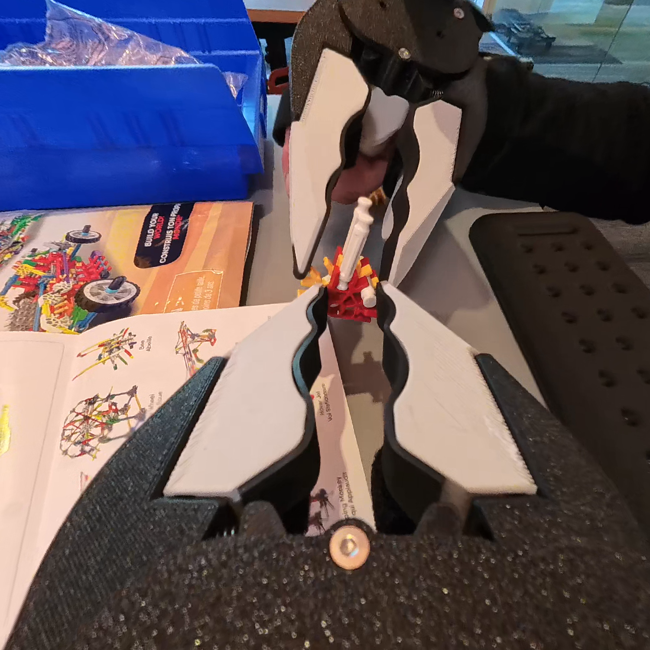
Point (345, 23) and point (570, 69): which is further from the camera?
point (570, 69)
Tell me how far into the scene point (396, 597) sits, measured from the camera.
45 millimetres
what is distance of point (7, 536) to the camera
158 millimetres
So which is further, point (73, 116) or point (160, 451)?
point (73, 116)
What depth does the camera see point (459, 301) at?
236 millimetres
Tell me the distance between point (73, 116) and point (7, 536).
242 millimetres
